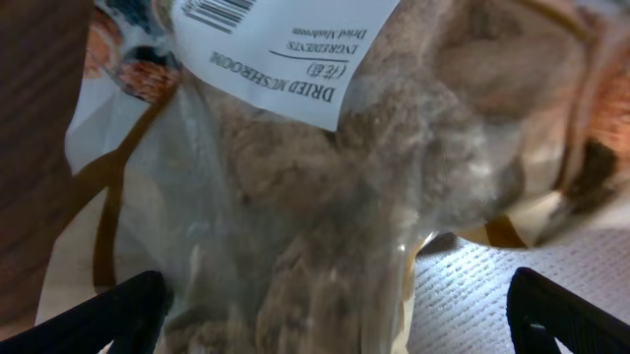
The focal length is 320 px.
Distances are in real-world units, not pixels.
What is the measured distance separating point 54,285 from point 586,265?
0.188 meters

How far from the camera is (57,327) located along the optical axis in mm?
63

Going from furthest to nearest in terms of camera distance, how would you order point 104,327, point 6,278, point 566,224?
point 566,224, point 6,278, point 104,327

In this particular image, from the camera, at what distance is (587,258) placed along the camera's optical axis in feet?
0.401

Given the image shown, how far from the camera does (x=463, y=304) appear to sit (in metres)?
0.120

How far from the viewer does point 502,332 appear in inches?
4.98

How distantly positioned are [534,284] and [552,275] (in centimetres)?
5.4

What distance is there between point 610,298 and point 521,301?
0.258 feet

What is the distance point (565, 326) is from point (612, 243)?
3.06 inches

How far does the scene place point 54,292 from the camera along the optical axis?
99 millimetres

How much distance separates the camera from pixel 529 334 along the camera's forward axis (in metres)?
0.085

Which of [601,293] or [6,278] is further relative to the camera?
[601,293]

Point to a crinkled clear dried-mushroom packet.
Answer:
(344, 197)

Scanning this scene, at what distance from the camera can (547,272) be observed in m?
0.121

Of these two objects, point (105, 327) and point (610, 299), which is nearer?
point (105, 327)

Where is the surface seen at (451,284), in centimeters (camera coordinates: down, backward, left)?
(3.9, -11.7, -4.9)

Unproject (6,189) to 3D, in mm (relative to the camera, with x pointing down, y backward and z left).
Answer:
(3, -93, 91)

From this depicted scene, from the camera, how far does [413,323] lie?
120 mm
